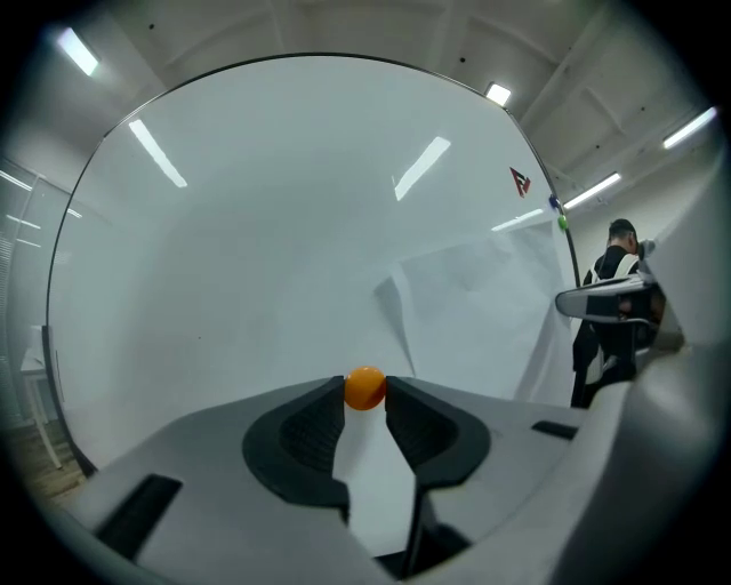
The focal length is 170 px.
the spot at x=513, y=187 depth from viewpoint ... 0.180 metres.
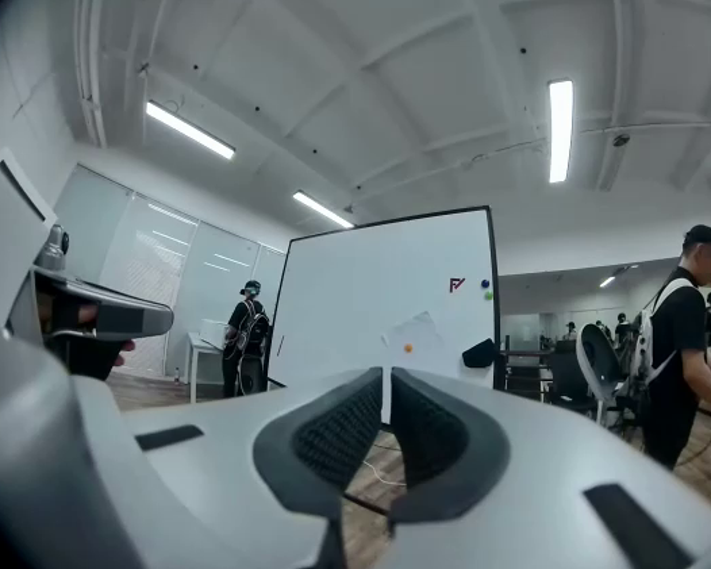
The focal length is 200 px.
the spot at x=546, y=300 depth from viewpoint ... 3.135 metres.
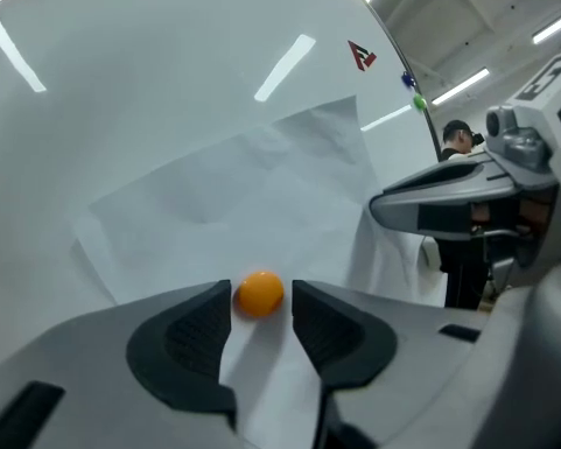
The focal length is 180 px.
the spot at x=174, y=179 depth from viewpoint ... 0.094 metres.
